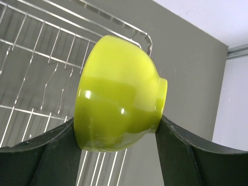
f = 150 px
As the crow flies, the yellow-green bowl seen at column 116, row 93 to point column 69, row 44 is 0.271 m.
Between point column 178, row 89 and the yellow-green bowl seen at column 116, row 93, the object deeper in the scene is point column 178, row 89.
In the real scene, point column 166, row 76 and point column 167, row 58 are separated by 0.053 m, point to point.
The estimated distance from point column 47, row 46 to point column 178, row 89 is 0.352 m.
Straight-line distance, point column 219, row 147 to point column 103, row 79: 0.073 m.
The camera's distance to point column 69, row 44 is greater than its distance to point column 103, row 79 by 0.226 m.
